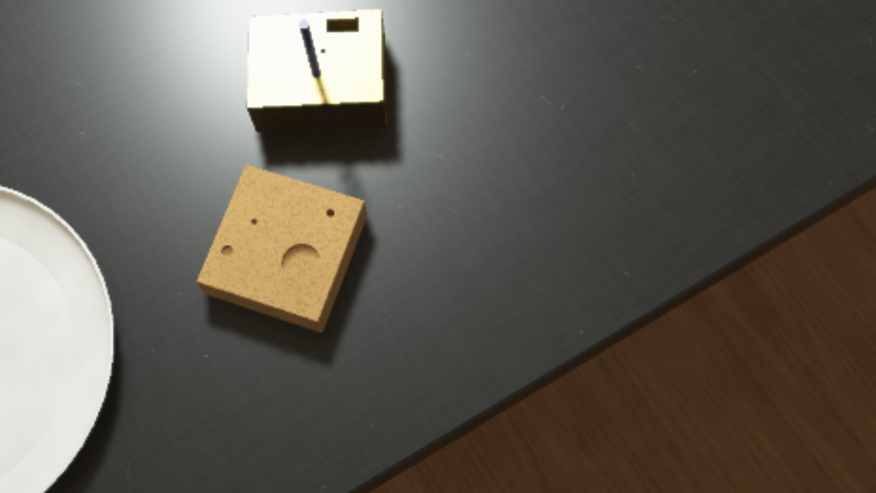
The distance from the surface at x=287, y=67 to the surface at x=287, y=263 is 12.9 cm.
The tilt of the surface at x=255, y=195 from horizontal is 0°.
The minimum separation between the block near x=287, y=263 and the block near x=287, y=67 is 3.4 cm.
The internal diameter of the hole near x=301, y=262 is 2.4 cm.
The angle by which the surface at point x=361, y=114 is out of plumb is 0°.
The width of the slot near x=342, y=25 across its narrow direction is 1.1 cm.
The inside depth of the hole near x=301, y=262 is 0.4 cm.
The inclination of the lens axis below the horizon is 70°.
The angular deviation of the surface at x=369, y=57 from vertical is 90°.
